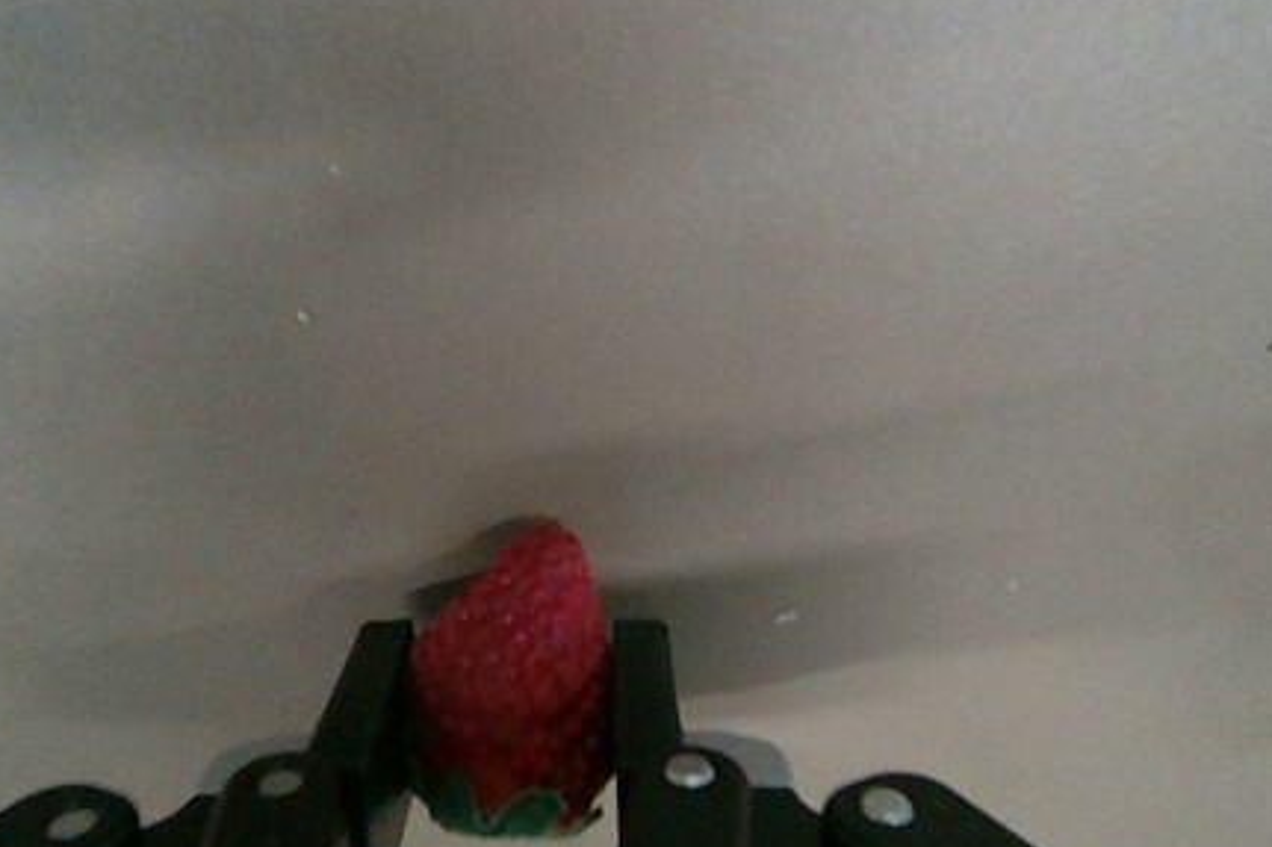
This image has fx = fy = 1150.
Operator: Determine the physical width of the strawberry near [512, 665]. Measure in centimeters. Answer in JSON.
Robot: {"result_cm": 2.5}
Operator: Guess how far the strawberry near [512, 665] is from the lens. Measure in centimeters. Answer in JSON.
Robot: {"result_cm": 14.0}
